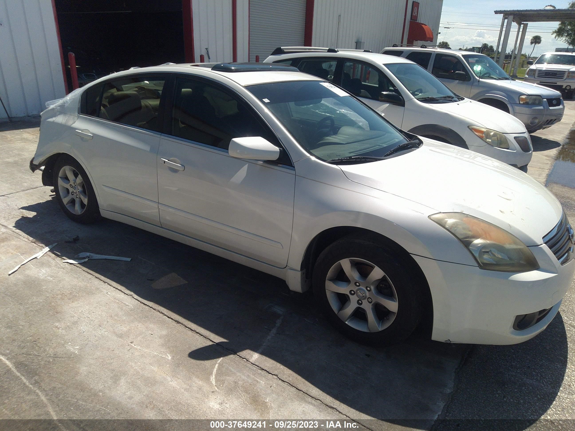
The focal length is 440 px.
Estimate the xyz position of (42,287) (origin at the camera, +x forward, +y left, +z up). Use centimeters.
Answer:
(336, 188, -56)

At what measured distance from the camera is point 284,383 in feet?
8.38

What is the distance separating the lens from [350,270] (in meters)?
2.77

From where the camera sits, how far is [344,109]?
3734 mm

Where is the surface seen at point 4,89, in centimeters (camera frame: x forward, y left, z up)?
(834, 539, 241)

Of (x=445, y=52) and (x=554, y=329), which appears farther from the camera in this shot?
(x=445, y=52)

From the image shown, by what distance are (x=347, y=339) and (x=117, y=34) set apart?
20890 millimetres

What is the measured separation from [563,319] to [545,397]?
3.26 feet

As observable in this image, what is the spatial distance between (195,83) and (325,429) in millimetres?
2639

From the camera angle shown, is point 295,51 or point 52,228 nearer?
point 52,228

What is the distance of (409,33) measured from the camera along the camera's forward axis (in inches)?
919

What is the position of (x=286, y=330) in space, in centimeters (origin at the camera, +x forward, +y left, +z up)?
(304, 1, -80)

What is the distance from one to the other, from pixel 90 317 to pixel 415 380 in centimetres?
220

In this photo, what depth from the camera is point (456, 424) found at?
2.32m

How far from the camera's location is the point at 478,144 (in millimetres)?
5781

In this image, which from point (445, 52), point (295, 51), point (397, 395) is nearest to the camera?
point (397, 395)

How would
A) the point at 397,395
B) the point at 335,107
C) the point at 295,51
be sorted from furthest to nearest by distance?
the point at 295,51 → the point at 335,107 → the point at 397,395

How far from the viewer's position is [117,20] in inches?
773

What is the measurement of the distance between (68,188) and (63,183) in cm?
8

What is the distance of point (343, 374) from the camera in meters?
2.64

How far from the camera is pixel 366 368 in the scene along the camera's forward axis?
2.71 meters

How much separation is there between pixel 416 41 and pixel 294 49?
630 inches

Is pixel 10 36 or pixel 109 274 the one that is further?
pixel 10 36
